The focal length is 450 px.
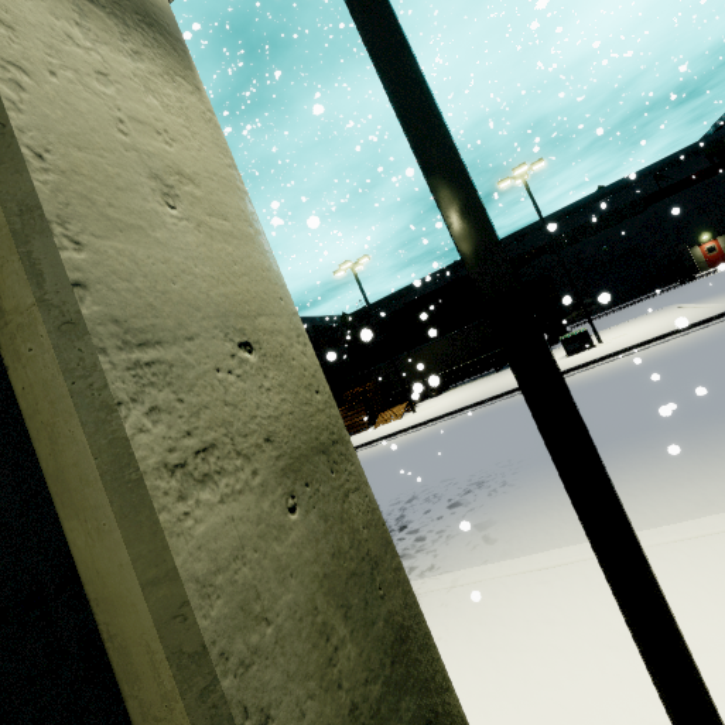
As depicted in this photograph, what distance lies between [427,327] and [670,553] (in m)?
35.2

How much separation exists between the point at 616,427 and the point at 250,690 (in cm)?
1130

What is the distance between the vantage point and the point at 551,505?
796 cm

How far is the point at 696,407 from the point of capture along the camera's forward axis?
9.63 metres

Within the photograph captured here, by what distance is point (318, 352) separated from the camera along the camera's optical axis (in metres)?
43.6

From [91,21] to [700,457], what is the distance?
9105mm

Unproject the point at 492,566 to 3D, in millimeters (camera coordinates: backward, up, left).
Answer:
(-6158, -2690, -1721)

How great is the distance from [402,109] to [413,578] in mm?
7163

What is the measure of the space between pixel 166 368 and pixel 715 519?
20.3 ft

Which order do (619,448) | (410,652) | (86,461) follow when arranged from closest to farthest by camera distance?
(86,461), (410,652), (619,448)

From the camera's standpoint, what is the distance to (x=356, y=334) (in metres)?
53.1

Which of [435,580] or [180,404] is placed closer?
[180,404]

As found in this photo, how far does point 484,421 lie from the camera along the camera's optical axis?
57.4ft

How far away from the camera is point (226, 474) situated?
1127mm

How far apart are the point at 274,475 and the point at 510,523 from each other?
7602 mm

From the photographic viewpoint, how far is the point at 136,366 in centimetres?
101

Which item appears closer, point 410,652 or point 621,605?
point 410,652

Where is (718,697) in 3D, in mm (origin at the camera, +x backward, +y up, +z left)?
(-3260, -2305, -2457)

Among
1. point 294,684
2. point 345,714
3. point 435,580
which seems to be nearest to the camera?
point 294,684

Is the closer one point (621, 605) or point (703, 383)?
point (621, 605)

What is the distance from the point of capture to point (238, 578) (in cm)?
104

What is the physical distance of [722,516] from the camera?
5.13m

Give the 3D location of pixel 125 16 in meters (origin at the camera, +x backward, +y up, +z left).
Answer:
(-1.50, 1.19, 0.82)
